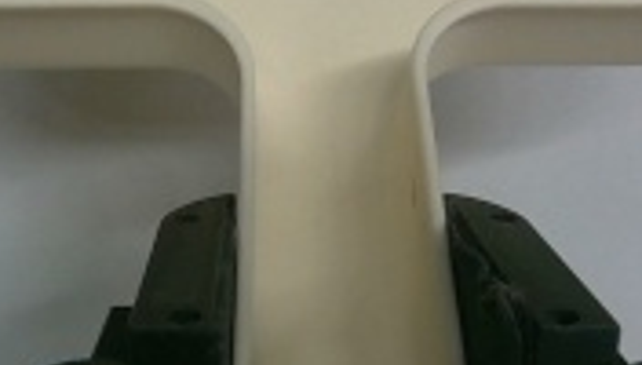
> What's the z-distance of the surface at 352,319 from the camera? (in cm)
10.0 cm.
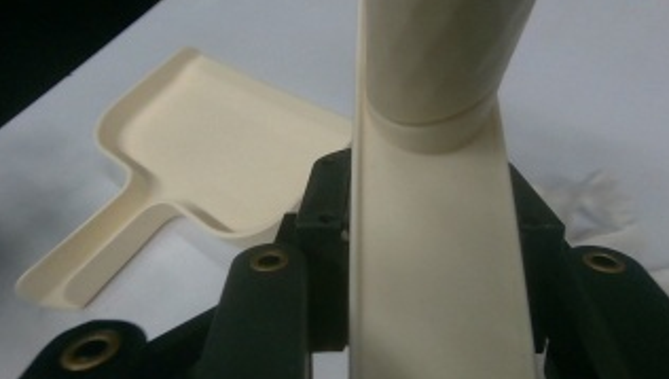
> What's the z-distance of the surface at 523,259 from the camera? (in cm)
7.8 cm.
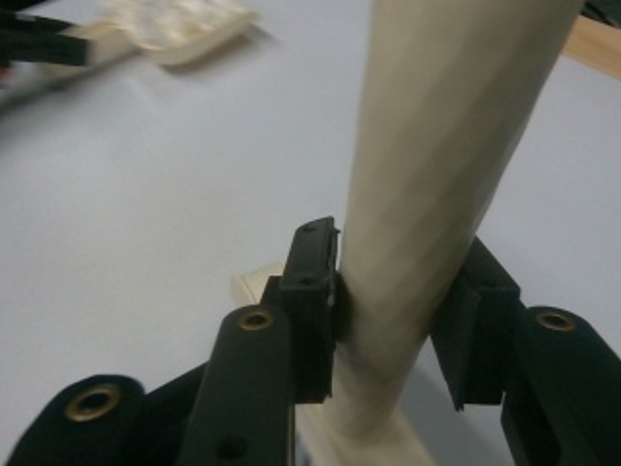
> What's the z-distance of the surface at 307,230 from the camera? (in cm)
10.8 cm.
